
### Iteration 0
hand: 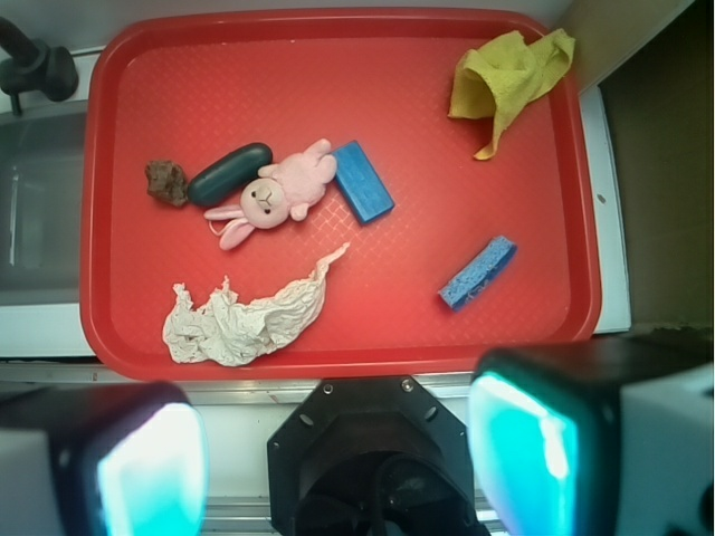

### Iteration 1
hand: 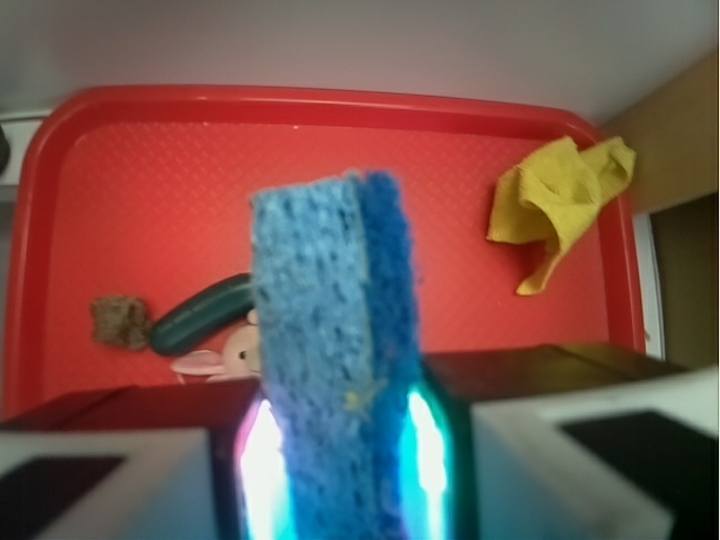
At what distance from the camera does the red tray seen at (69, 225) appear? 21.8 cm
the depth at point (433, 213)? 25.4 cm
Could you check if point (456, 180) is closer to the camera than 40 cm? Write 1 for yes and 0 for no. 1
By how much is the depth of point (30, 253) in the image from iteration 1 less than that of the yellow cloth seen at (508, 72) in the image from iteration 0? 4.5 cm
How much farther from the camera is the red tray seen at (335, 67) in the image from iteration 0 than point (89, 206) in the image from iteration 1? 8.9 cm
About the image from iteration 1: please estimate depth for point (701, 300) 23.5 cm
